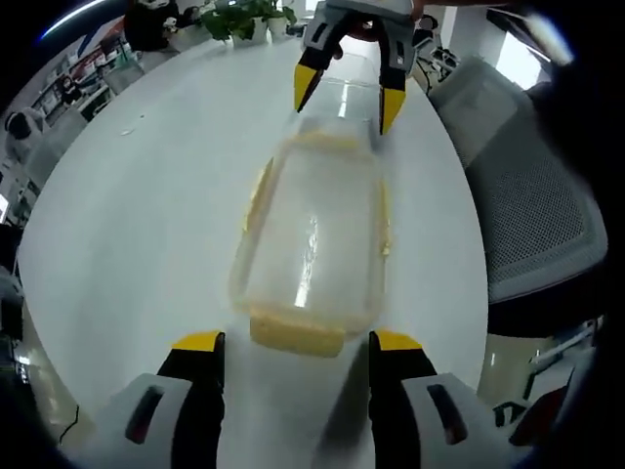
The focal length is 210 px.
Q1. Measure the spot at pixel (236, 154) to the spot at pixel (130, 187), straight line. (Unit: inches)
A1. 6 inches

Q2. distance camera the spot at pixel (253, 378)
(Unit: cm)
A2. 12 centimeters

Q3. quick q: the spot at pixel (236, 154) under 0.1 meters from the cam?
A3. no

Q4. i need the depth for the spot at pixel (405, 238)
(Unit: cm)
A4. 17 centimeters

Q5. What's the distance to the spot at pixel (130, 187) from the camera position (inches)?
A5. 8 inches

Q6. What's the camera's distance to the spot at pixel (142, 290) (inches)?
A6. 6 inches

